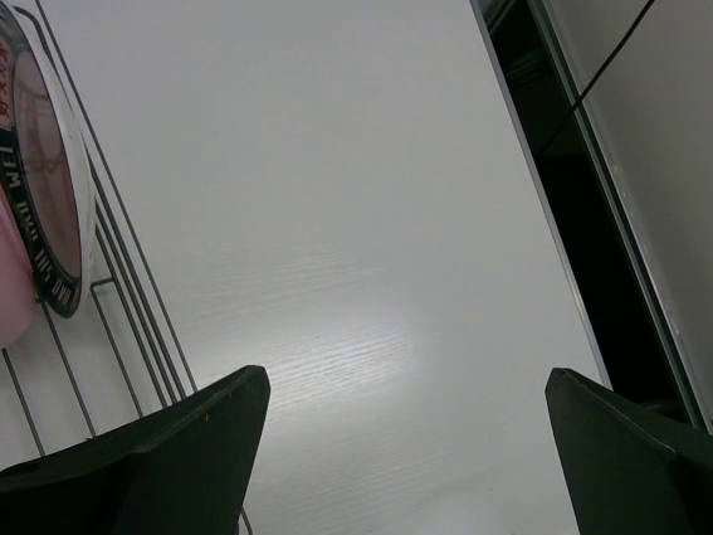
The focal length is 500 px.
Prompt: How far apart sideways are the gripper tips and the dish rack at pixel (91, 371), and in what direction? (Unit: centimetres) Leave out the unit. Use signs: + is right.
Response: -23.0

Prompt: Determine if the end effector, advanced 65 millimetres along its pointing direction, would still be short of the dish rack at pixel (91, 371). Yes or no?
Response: yes

